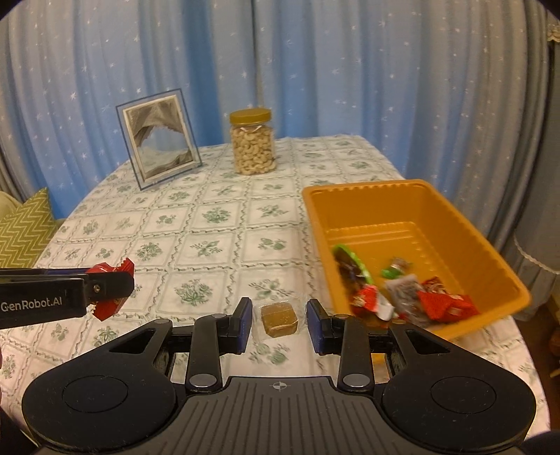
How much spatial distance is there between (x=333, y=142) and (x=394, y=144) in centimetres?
33.5

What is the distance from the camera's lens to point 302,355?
0.786 feet

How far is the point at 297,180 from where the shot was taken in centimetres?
52.8

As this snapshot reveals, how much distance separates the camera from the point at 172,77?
27.01 inches

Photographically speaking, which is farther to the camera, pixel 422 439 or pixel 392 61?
pixel 392 61

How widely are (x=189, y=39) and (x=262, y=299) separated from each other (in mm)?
844

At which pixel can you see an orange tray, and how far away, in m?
(368, 186), 0.371 m

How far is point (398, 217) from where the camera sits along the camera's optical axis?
389mm

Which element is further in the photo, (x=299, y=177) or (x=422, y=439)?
(x=299, y=177)

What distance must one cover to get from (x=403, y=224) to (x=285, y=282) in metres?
0.22

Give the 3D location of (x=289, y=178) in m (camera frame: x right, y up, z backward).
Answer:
(0.022, 0.134, -0.538)

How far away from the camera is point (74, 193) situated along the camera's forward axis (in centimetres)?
95.0

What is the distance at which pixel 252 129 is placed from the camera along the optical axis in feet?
1.70

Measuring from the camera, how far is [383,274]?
0.997 ft

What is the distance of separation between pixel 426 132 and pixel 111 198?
1021mm

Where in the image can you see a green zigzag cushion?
(21, 228)

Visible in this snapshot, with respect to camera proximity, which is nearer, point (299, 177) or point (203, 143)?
point (299, 177)

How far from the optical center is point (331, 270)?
0.795ft

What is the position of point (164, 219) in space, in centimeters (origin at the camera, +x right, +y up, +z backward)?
(-21.4, 4.3, -45.6)

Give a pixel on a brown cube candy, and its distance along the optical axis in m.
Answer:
[279,317], 0.136 m
